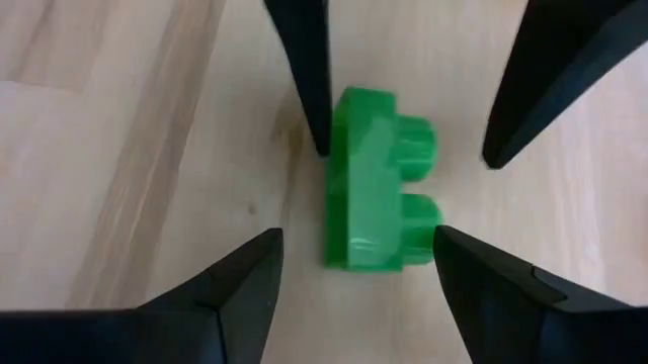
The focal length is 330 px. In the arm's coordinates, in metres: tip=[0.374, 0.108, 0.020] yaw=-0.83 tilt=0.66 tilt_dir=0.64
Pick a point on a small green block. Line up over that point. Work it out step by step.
Small green block: at (383, 220)
Going straight down, the gripper lands at: (357, 240)
Gap right in the picture ≈ 0.008 m
Gap up in the picture ≈ 0.005 m
Picture right, in the arm's axes = (cos(yaw), sin(yaw)) = (cos(-0.83), sin(-0.83)) = (0.675, -0.738)
Picture up, in the arm's axes = (-sin(yaw), cos(yaw)) = (0.738, 0.675)
Move = gap right * picture right + gap up * picture up = 0.008 * (0.675, -0.738) + 0.005 * (0.738, 0.675) = (0.009, -0.003) m
Goal = tip + move = (0.374, 0.108) + (0.009, -0.003) = (0.383, 0.105) m
Distance to move = sqrt(0.009^2 + (-0.003)^2) = 0.009 m
Already lined up (within 0.02 m)? 0.009 < 0.02, so yes
